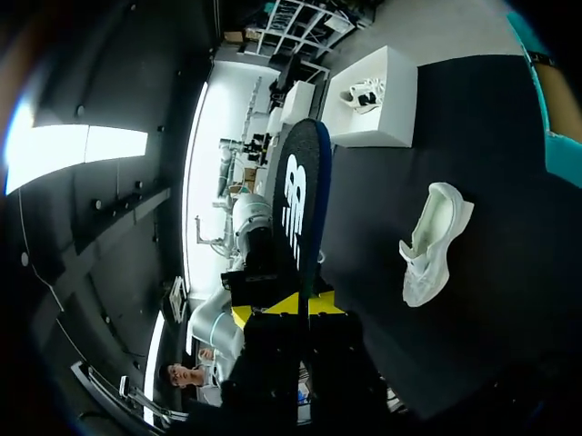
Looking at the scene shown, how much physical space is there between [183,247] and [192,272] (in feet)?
2.876

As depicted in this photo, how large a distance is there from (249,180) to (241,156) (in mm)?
609

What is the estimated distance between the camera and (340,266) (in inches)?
29.90

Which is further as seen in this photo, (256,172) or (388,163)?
(256,172)

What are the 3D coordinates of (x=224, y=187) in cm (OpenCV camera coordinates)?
(-66.2, -29.5, 145.1)

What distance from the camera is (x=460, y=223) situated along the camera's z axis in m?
0.301

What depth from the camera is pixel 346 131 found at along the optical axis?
759 millimetres

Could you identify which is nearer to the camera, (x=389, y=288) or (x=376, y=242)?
(x=389, y=288)

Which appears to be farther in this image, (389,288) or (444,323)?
(389,288)

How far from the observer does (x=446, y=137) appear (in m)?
0.346

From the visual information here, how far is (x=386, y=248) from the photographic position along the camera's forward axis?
1.766 ft

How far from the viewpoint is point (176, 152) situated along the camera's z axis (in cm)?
364.1

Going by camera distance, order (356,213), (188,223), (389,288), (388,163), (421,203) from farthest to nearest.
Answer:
(188,223)
(356,213)
(388,163)
(389,288)
(421,203)

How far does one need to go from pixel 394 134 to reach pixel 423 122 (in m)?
0.117

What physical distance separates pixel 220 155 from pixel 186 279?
191.23 inches

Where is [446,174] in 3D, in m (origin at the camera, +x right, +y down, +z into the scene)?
(0.340, -0.117, 0.354)

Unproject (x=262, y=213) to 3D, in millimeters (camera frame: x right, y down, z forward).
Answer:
(-78, -19, 343)

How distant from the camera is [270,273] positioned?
23.2 centimetres

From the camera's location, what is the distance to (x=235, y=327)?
0.452 m

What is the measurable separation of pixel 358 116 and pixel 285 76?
2.978m

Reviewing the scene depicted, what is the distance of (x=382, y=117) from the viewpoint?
0.393 m

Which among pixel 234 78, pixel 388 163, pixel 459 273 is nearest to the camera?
pixel 459 273

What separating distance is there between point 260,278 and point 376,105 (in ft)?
2.286
